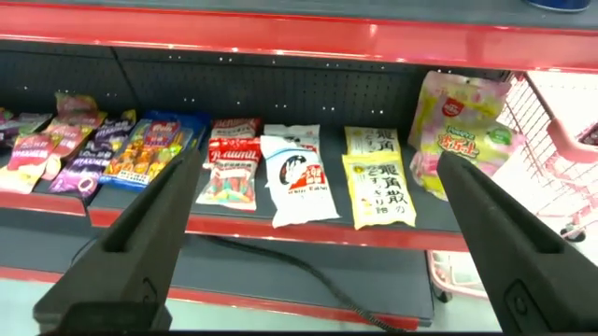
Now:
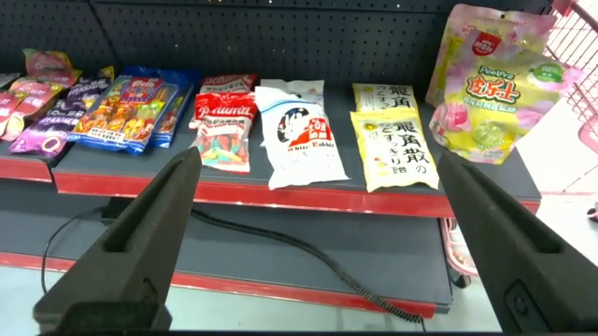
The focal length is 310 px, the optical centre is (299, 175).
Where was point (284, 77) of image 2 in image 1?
[285, 120]
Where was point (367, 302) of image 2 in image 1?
[358, 317]
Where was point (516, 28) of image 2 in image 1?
[479, 90]
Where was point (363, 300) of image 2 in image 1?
[354, 314]
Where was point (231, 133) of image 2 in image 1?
[240, 175]
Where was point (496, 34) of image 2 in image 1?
[463, 95]
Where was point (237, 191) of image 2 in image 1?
[246, 226]
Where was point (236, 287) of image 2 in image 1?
[241, 303]
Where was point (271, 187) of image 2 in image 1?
[274, 225]
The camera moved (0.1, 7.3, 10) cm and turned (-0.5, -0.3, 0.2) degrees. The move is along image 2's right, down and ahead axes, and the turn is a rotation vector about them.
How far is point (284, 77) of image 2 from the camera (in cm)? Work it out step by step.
Match in image 1: (285, 120)
Lens distortion: small
Corrected for the turn = (285, 120) rotated by (0.5, 0.3, -0.2) degrees = (286, 117)
Shift in y = 117 − 77 = 40 px
Pixels from centre = 117 − 175 = -58 px
Depth = (focal length × move down − pixels from centre × move ahead) ÷ shift = (310 × 7.3 − (-58) × 10) ÷ 40 = (2263 − (-580)) ÷ 40 = 2843 ÷ 40 = 71.1 cm
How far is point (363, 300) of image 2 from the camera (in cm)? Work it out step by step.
Match in image 1: (354, 314)
Lens distortion: small
Corrected for the turn = (354, 314) rotated by (0.5, 0.3, -0.2) degrees = (356, 311)
Shift in y = 311 − 300 = 11 px
Pixels from centre = 311 − 175 = 136 px
Depth = (focal length × move down − pixels from centre × move ahead) ÷ shift = (310 × 7.3 − 136 × 10) ÷ 11 = (2263 − 1360) ÷ 11 = 903 ÷ 11 = 82.1 cm
